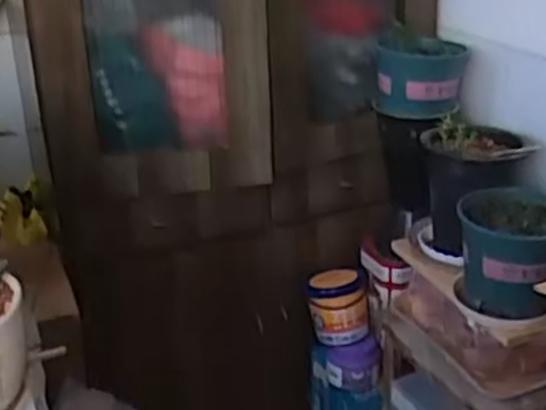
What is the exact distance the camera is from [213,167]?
1.537 meters

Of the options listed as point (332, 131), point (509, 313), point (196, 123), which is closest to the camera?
point (509, 313)

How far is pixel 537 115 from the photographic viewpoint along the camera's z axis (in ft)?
5.697

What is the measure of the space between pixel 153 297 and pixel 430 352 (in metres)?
0.588

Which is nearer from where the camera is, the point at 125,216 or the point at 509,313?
the point at 509,313

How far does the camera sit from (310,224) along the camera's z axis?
5.738ft

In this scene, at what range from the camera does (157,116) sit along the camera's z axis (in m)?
1.519

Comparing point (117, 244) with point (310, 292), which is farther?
point (310, 292)

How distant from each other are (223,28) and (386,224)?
2.222 feet

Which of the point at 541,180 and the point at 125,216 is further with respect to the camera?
the point at 125,216

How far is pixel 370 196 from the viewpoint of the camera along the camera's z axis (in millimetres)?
1812

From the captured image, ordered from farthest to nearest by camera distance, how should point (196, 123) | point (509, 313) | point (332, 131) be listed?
point (332, 131) > point (196, 123) > point (509, 313)

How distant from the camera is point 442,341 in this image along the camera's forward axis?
1.453 meters

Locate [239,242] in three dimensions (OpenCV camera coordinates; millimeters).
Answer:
(-71, 80, 1691)

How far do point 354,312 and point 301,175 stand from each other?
1.035 ft

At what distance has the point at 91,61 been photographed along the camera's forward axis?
143.6 cm

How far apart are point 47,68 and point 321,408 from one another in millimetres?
995

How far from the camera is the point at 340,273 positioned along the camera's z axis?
174.1cm

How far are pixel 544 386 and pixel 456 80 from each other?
0.618m

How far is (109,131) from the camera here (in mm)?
1510

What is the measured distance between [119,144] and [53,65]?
238 mm

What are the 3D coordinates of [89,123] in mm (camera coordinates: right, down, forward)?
(-333, -150, 1455)

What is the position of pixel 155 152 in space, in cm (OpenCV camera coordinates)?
(-22.1, -10.0, 150.2)
